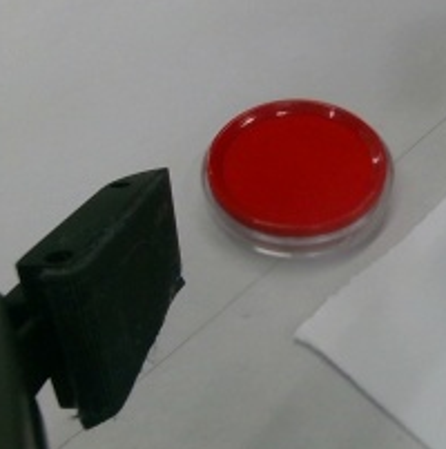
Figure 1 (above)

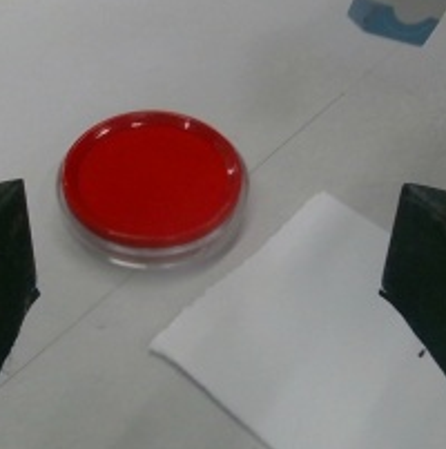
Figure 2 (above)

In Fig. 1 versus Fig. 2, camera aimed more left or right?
Left.
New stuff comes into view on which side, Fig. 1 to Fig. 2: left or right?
Right.
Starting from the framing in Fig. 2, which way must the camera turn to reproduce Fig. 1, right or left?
Left.
